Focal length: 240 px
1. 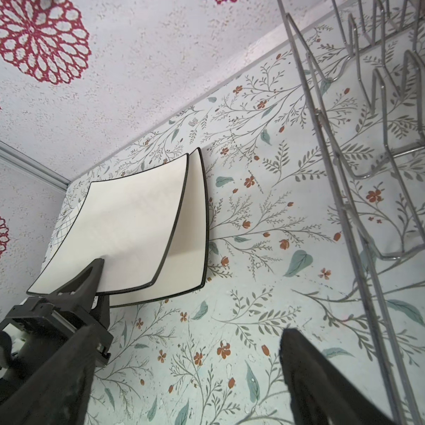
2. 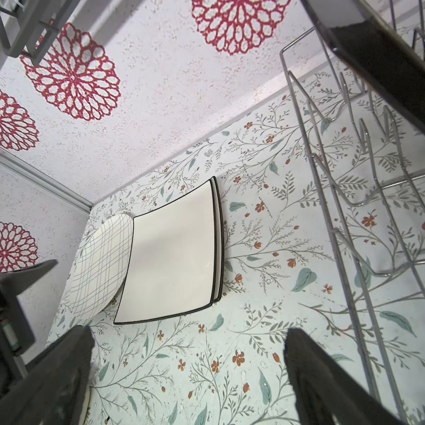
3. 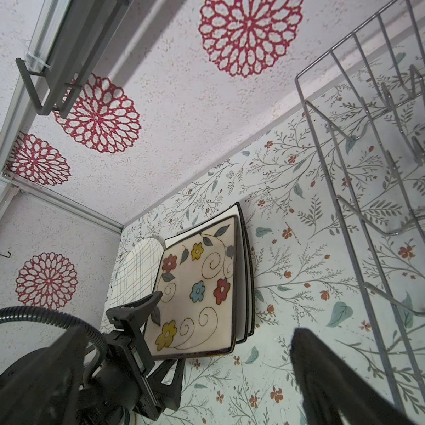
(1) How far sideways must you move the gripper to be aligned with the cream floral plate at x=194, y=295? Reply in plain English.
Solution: Best guess: 1.2 centimeters to the right.
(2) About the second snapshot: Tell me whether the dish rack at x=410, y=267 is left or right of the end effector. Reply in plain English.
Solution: Right, that's it.
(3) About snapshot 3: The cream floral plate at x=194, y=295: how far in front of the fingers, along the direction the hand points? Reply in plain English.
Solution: Something like 24.9 centimeters.
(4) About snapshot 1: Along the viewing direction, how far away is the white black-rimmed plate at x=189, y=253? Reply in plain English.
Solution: I'd estimate 35.0 centimeters.
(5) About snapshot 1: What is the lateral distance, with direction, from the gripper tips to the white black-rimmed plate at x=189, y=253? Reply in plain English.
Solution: Close to 0.2 centimeters to the right.
